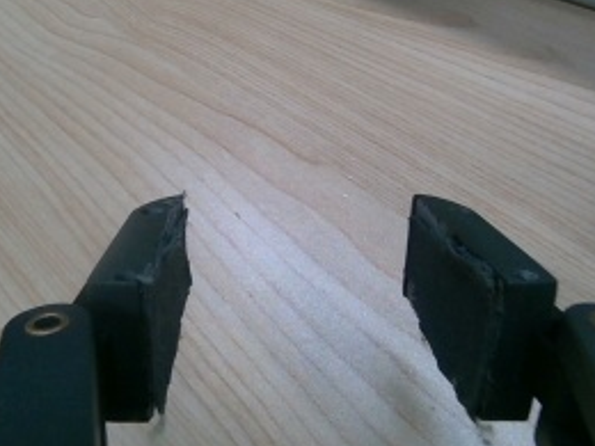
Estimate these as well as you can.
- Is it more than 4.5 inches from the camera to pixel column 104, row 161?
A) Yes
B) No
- A)
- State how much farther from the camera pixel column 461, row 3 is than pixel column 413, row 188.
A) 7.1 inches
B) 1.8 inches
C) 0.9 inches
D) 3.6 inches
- B)
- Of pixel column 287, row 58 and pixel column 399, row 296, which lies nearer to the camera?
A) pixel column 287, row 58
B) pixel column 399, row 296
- B)
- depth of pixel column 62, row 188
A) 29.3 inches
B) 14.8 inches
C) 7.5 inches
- C)
